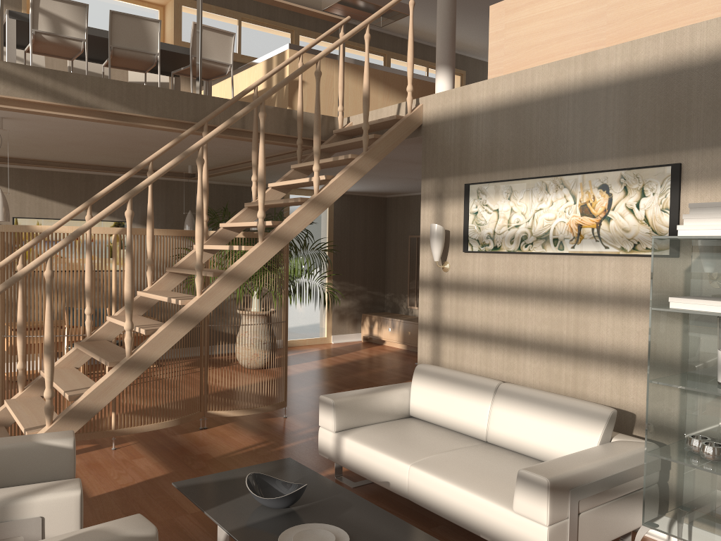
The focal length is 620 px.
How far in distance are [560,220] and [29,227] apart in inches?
141

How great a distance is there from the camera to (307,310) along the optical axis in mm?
9649

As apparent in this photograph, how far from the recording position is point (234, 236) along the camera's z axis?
4.94 meters

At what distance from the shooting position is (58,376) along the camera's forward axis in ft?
13.0

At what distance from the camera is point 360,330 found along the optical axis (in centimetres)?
1026

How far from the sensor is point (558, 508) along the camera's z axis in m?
2.64

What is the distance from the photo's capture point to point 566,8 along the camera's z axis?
13.2 ft

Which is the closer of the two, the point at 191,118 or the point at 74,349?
the point at 74,349

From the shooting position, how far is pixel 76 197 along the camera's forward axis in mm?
7595

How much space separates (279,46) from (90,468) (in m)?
6.76

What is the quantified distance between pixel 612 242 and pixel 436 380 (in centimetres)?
139

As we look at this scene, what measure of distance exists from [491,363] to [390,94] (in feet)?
13.3

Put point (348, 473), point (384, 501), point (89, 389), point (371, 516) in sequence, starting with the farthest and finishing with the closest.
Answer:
point (348, 473) > point (384, 501) > point (89, 389) > point (371, 516)

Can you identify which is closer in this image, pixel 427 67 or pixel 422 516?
pixel 422 516

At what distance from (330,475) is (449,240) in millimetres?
1863

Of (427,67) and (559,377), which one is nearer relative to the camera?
(559,377)

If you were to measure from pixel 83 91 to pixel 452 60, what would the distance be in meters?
3.70

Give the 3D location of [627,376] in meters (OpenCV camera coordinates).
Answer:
(1.49, 0.59, 3.50)

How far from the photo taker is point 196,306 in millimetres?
3806

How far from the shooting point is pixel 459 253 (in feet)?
14.9

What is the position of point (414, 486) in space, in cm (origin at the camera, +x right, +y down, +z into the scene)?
(28, 113, 327)

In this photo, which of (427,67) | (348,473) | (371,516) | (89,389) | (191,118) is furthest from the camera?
(427,67)

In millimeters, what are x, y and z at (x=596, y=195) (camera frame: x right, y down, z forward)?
(1373, -436, 3629)
